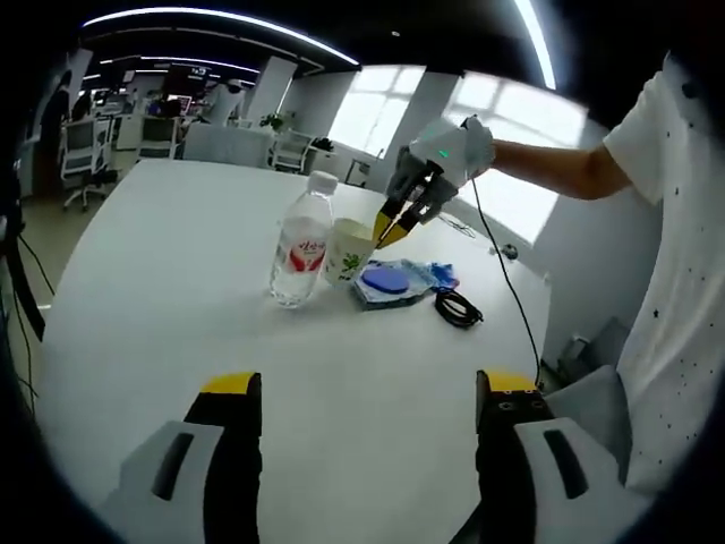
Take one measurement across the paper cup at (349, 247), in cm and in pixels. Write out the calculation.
True size ~ 9.0 cm
Edge pixels: (334, 284), (359, 223)
Apparent size = sqrt((359 - 334)**2 + (284 - 223)**2) = 66 px
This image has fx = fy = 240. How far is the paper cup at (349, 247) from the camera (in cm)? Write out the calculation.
Depth = focal length * true size / apparent size = 240 * 9.0 / 66 = 32.7 cm
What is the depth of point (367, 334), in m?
0.32
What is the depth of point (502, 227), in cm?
222.9
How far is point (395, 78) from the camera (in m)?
3.01
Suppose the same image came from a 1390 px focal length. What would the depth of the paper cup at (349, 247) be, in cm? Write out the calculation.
Depth = focal length * true size / apparent size = 1390 * 9.0 / 66 = 189.5 cm
